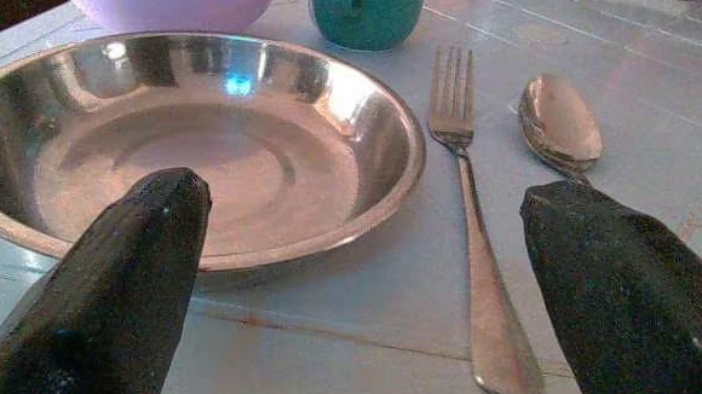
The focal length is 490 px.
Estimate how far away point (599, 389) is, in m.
0.076
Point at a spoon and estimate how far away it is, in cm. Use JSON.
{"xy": [560, 132], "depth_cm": 22.9}
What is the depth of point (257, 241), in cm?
15.8
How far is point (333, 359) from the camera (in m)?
0.124
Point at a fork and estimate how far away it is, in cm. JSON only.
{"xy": [504, 365], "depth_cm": 12.8}
